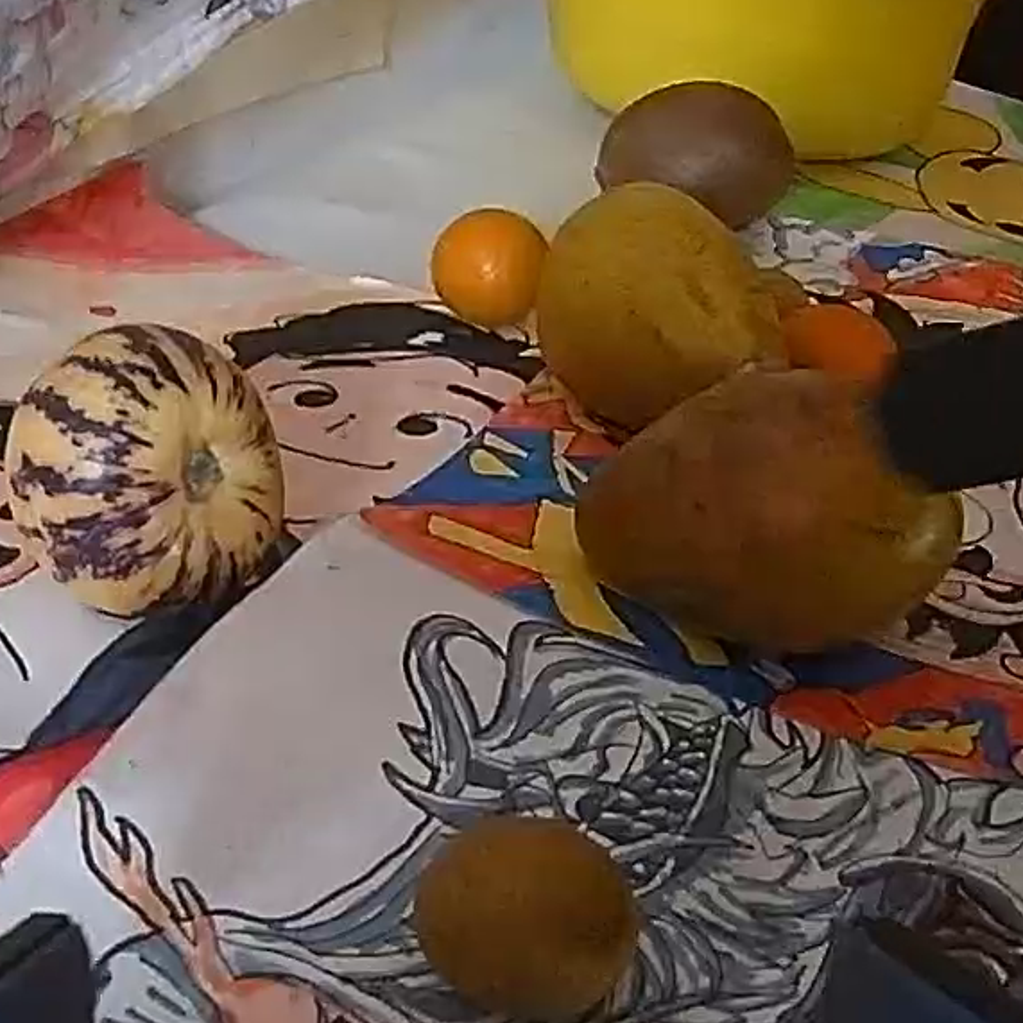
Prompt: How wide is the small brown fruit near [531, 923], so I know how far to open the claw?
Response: The width of the small brown fruit near [531, 923] is 1.2 inches.

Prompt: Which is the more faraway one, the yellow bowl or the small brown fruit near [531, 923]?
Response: Between the small brown fruit near [531, 923] and the yellow bowl, the one that lies farther from the camera is the yellow bowl.

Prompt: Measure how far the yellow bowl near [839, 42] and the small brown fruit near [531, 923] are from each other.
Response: A string stretched from the yellow bowl near [839, 42] to the small brown fruit near [531, 923] would measure 15.4 inches.

